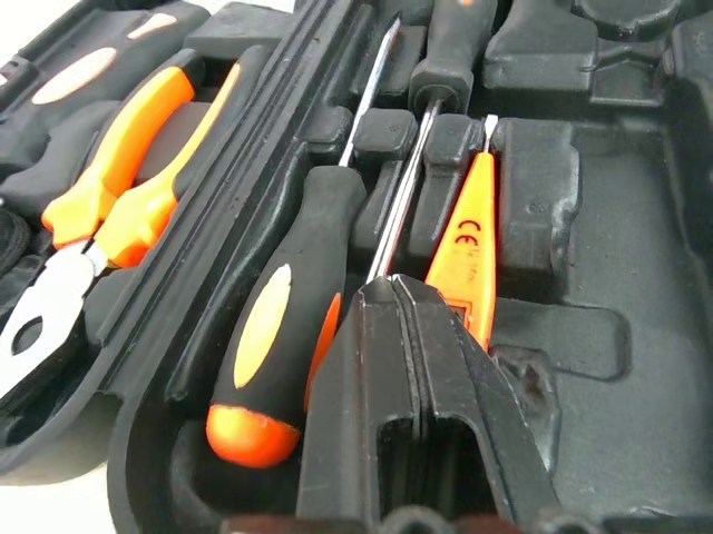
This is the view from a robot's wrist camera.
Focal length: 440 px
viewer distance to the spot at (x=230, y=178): 0.131 meters
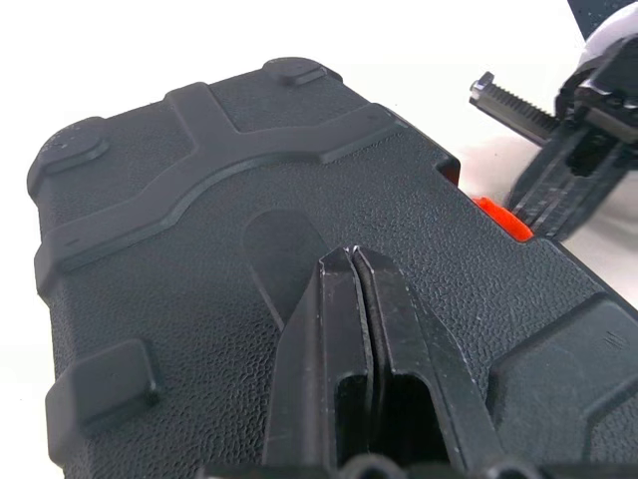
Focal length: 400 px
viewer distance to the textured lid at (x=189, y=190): 0.122 meters
